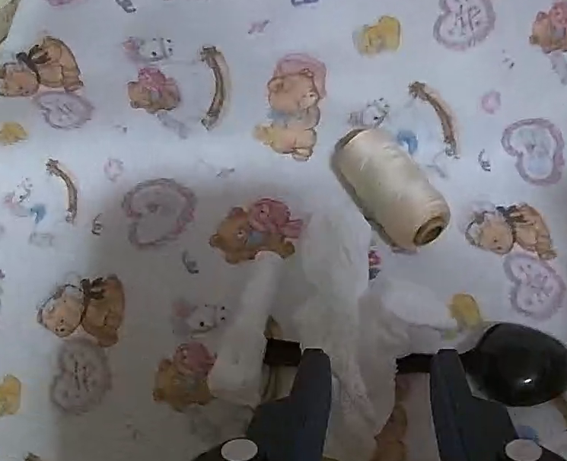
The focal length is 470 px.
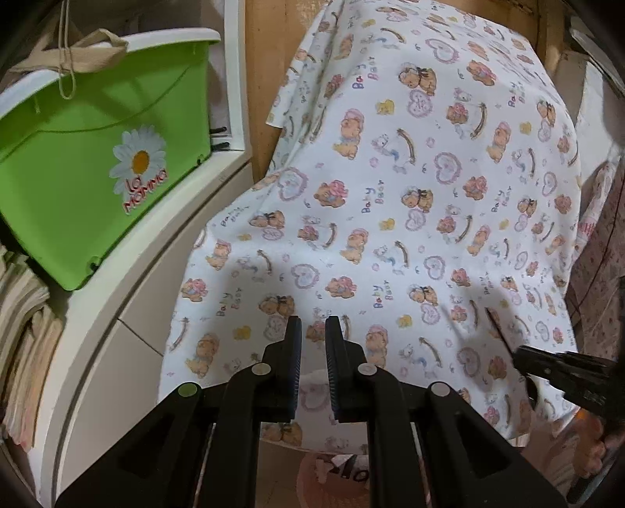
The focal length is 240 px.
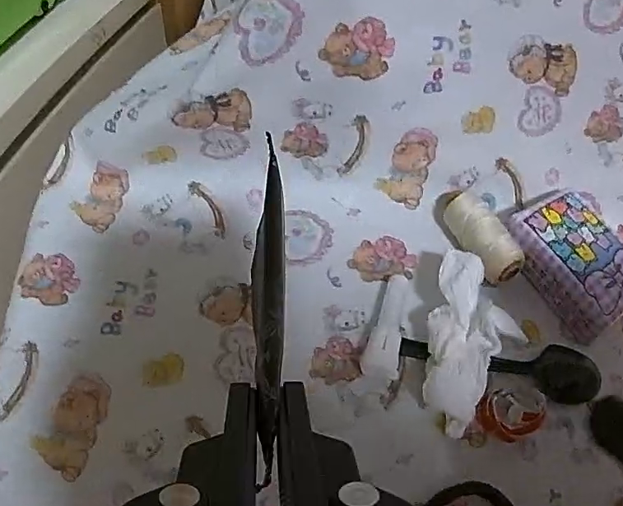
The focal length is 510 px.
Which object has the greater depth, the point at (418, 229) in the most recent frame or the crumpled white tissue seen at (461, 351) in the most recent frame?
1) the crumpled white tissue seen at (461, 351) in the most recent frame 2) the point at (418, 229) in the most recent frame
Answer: 2) the point at (418, 229) in the most recent frame
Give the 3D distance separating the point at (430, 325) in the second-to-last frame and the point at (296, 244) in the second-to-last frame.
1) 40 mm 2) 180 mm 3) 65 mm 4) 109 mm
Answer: 2) 180 mm
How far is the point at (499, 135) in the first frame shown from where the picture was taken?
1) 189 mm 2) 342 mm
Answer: 1) 189 mm
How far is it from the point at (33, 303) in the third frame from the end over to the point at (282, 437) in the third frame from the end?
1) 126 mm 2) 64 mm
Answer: 1) 126 mm
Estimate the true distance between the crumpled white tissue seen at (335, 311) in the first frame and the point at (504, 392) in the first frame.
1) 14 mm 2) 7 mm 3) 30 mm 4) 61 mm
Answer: 4) 61 mm
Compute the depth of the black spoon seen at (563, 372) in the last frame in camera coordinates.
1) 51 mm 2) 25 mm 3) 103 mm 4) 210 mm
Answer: 4) 210 mm
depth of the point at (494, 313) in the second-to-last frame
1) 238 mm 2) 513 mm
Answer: 1) 238 mm
